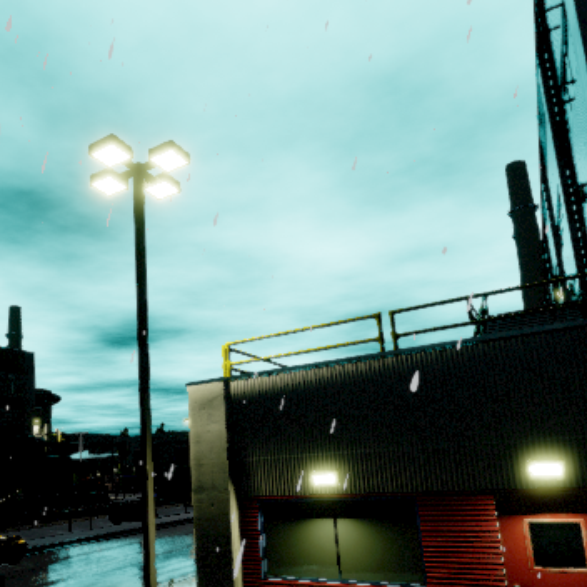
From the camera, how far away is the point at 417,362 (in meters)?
9.69

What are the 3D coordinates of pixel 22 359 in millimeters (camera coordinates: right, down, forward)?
(-25207, 6250, 46347)

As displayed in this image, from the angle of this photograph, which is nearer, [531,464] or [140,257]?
[531,464]

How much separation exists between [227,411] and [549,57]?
9.99 meters

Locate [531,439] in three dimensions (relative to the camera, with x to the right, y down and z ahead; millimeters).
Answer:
(3686, 2386, 8671)

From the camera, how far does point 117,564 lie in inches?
719

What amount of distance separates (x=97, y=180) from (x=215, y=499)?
7741 mm

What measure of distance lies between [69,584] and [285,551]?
9.65 meters

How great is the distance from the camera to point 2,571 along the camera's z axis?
17704 millimetres

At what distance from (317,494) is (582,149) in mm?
9777

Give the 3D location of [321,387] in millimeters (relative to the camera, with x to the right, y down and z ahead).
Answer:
(478, 1898, 10281)

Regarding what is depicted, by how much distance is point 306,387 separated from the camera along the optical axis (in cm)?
1040

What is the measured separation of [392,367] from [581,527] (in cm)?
374

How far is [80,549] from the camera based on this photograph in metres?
22.6

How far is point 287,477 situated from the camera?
33.0ft

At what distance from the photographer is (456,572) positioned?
849 centimetres

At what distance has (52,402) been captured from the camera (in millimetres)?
67598

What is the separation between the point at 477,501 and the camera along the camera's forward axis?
8692 millimetres

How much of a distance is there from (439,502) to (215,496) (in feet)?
14.1
